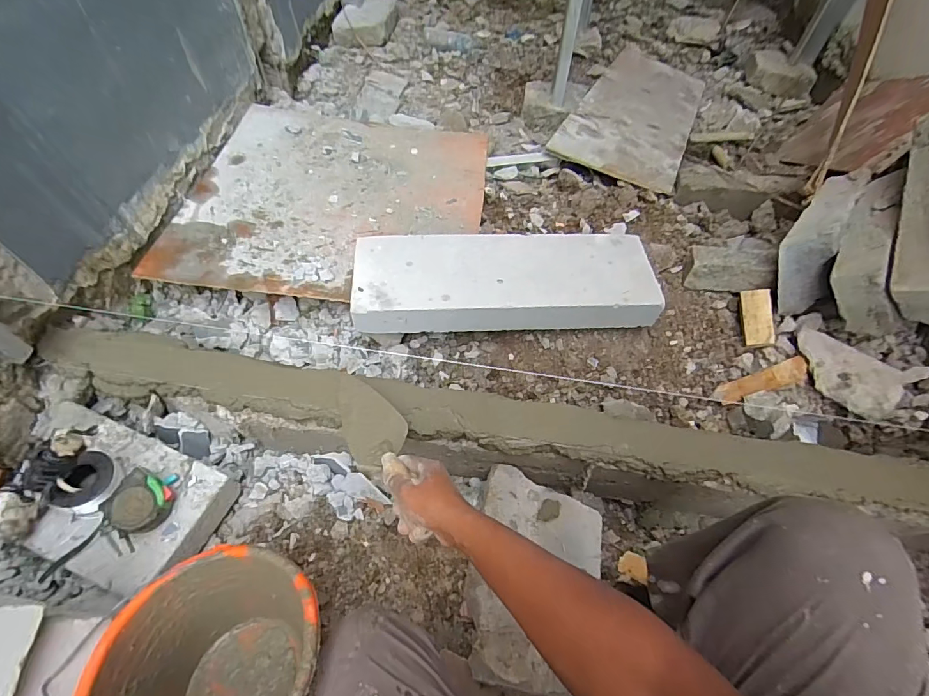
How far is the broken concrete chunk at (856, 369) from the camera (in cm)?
87.3
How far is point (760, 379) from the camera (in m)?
0.897
